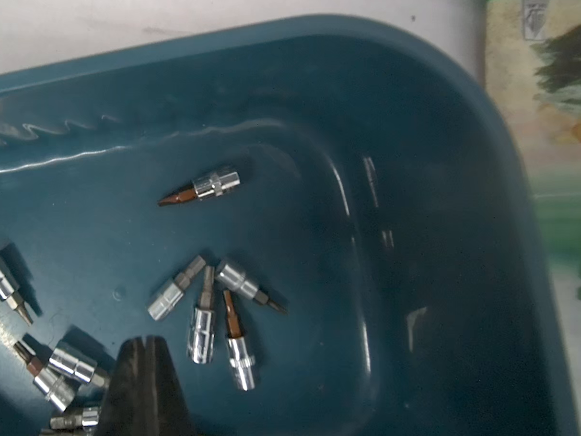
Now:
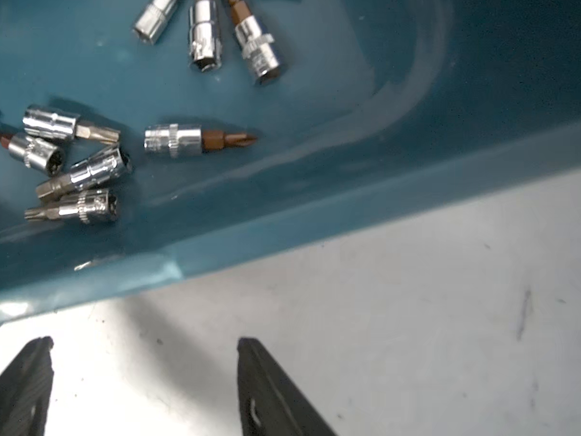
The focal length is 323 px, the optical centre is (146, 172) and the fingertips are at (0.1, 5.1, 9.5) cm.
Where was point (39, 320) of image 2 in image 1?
out of view
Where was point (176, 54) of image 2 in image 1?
[176, 336]
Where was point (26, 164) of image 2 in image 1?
[46, 398]
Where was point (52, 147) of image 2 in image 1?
[72, 396]
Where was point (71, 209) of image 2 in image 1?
out of view
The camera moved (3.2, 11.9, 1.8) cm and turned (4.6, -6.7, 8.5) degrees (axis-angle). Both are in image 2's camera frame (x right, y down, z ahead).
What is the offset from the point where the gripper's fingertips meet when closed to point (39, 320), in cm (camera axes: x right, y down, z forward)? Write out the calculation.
Match in image 1: out of view, so can't triangulate
Estimated depth ≈ 13.0 cm
Right of the camera ≈ -4.3 cm
Down from the camera ≈ 5.5 cm
From the fingertips = (right, down, depth) - fingertips = (-4.3, 5.5, 13.0) - (0.1, 5.1, 9.5) = (-4.4, 0.4, 3.5) cm
Would the fingertips close on that exact spot? no
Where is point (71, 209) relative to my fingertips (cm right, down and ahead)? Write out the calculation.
Match in image 1: out of view, so can't triangulate
Estimated depth ≈ 12.3 cm
Right of the camera = (x - centre x) * depth / focal length = (71 - 146) * 12.3 / 323 = -2.9 cm
Down from the camera = (y - centre y) * depth / focal length = (209 - 172) * 12.3 / 323 = 1.4 cm
From the fingertips = (right, down, depth) - fingertips = (-2.9, 1.4, 12.3) - (0.1, 5.1, 9.5) = (-3.0, -3.7, 2.8) cm
Would the fingertips close on that exact spot? no
